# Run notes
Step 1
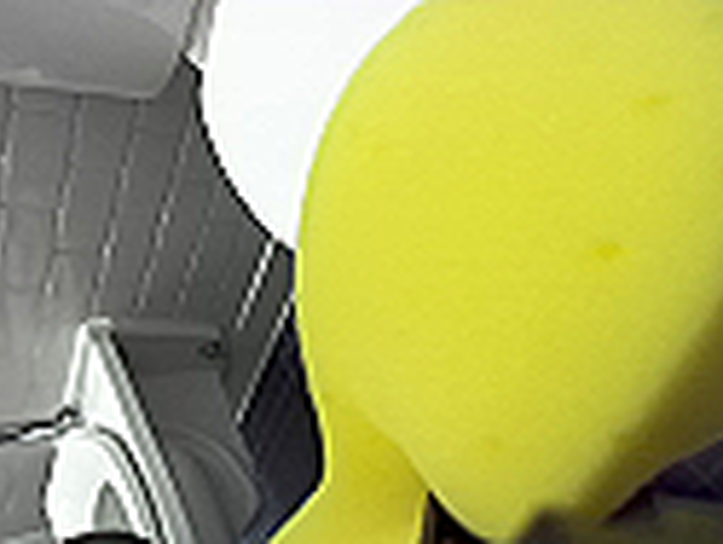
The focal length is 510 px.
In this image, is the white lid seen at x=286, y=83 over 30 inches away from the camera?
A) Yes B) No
B) No

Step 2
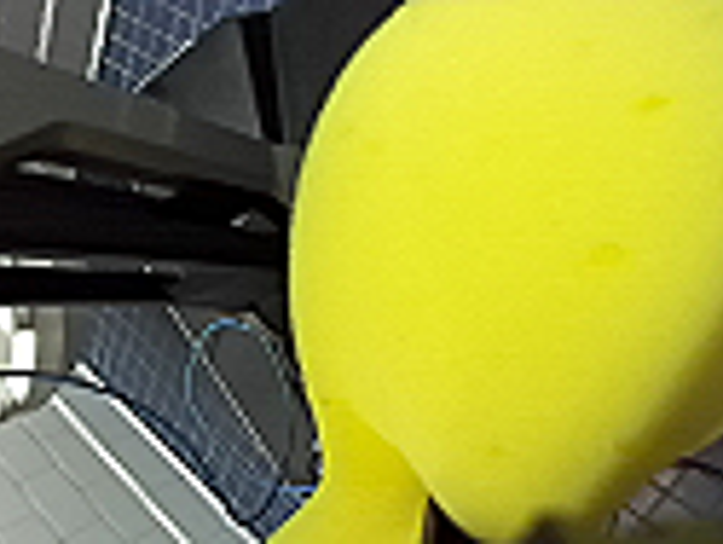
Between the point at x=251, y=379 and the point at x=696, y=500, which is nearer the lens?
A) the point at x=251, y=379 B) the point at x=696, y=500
A) the point at x=251, y=379

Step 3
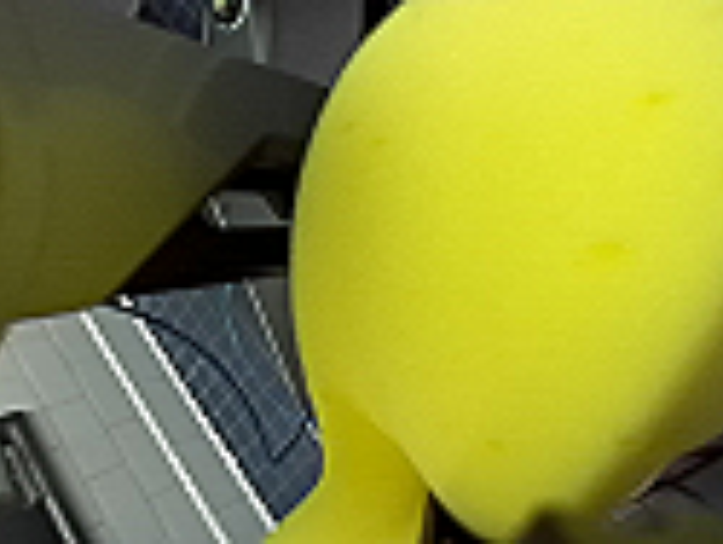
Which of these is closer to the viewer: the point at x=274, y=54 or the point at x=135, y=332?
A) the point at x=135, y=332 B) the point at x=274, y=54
B) the point at x=274, y=54

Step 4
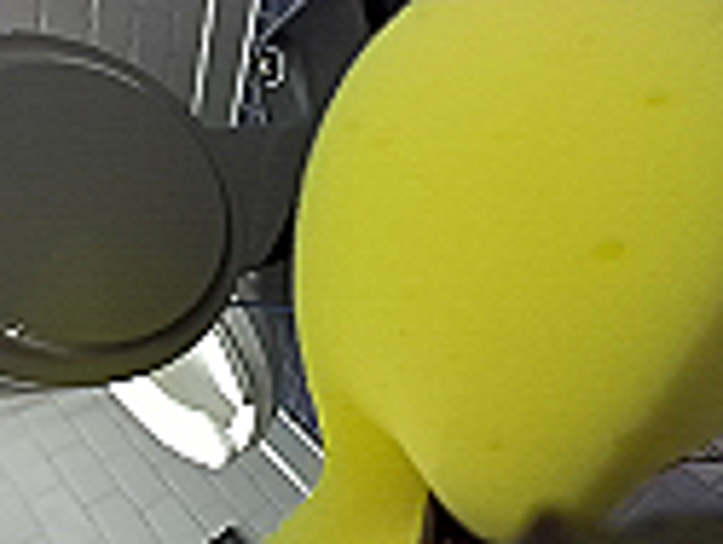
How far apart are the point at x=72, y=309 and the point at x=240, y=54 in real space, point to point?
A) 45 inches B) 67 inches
A) 45 inches

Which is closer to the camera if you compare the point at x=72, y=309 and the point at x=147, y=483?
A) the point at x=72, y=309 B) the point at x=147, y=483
A) the point at x=72, y=309

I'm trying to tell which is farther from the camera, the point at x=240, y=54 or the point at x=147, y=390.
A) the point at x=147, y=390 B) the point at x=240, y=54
B) the point at x=240, y=54

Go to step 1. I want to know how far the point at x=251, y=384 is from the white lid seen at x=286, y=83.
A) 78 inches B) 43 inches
B) 43 inches

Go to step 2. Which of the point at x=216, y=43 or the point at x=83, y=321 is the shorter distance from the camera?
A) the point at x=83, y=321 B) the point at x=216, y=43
B) the point at x=216, y=43

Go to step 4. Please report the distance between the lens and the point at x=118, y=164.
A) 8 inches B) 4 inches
A) 8 inches

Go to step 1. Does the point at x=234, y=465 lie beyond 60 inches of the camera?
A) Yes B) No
B) No

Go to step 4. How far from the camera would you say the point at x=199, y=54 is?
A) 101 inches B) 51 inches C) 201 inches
B) 51 inches

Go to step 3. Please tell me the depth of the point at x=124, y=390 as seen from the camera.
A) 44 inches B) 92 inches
A) 44 inches

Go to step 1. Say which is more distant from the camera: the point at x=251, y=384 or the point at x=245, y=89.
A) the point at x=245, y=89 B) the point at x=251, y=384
B) the point at x=251, y=384

